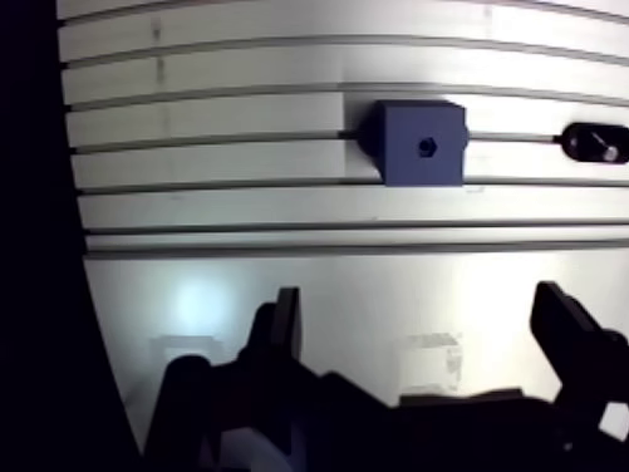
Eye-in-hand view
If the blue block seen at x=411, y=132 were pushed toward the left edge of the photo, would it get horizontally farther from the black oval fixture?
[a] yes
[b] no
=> [a]
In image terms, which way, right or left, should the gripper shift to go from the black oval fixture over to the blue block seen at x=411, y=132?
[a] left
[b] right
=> [a]
